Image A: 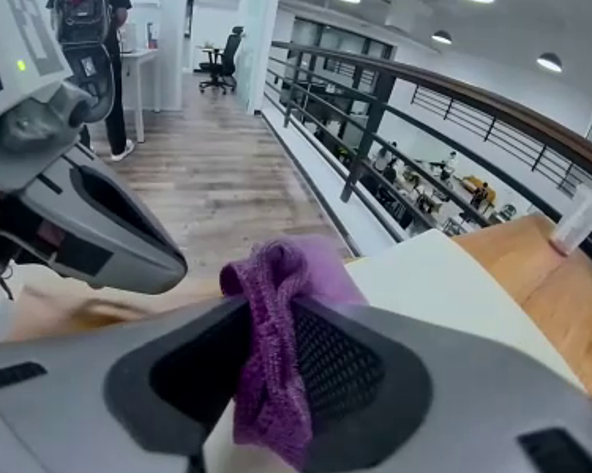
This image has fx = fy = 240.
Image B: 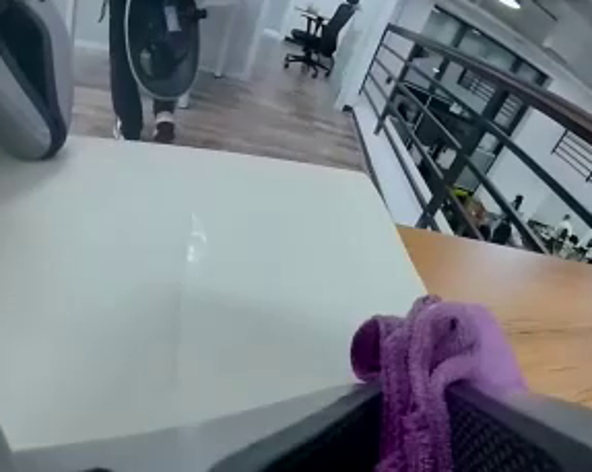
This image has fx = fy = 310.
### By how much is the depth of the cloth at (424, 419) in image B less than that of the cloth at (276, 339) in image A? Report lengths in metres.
0.02 meters

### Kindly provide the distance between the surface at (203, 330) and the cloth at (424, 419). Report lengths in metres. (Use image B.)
0.09 meters

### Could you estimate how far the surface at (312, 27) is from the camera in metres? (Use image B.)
4.42 meters

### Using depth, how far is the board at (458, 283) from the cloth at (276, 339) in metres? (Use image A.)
0.17 meters

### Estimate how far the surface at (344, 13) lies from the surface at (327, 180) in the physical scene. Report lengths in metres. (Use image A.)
5.24 meters

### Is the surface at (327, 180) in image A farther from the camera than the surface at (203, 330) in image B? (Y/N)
Y

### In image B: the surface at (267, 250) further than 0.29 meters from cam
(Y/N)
N

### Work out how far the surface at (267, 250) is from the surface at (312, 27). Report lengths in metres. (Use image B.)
5.32 meters

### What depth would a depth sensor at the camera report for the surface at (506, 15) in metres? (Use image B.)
4.00 meters

